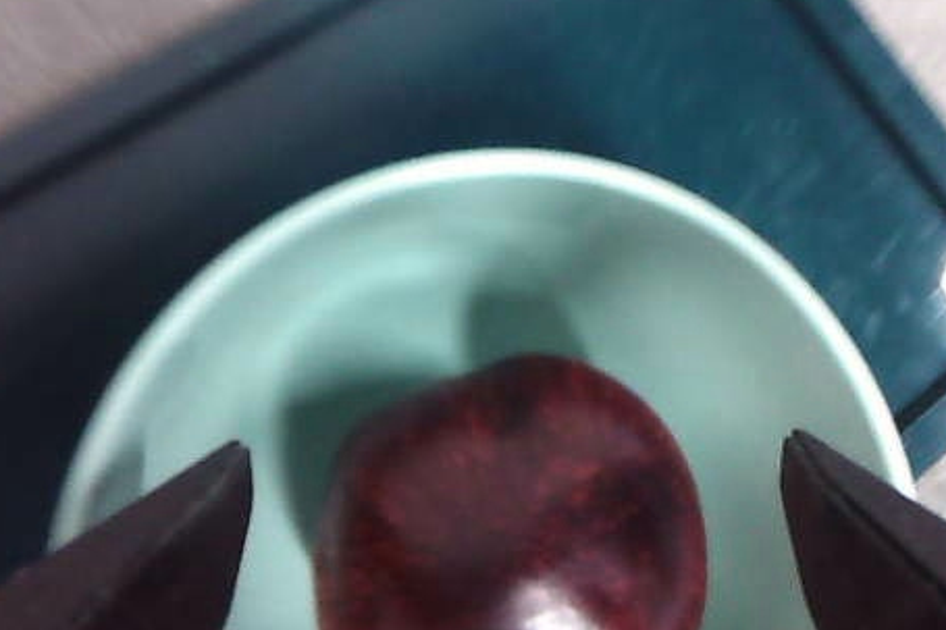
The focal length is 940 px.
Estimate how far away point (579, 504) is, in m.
0.136
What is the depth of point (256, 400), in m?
0.179
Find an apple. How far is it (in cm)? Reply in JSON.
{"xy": [512, 562], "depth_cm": 13.0}
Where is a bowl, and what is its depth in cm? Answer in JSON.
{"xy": [418, 271], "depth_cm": 18.7}
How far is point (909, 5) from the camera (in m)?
0.235
